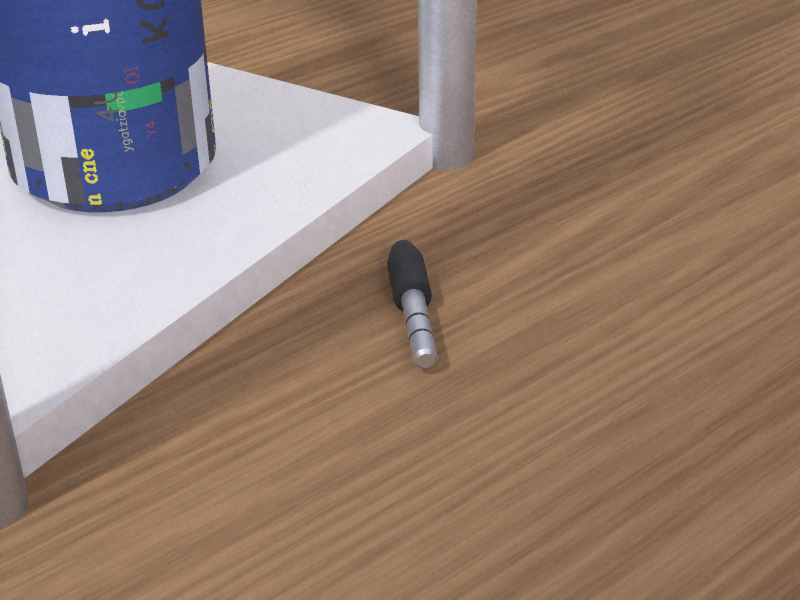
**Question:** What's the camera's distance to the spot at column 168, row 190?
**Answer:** Maybe 38.2 cm.

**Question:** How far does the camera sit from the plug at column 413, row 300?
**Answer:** Approximately 34.9 cm.

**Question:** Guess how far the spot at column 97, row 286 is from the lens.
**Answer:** Roughly 35.0 cm from the viewpoint.

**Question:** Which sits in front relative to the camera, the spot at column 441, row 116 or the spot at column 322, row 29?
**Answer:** The spot at column 441, row 116 is in front.

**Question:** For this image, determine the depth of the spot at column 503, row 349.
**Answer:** 34.4 cm.

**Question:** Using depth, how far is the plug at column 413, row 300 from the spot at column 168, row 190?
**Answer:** Best guess: 8.5 cm.

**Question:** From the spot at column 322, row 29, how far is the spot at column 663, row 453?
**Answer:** approx 28.7 cm

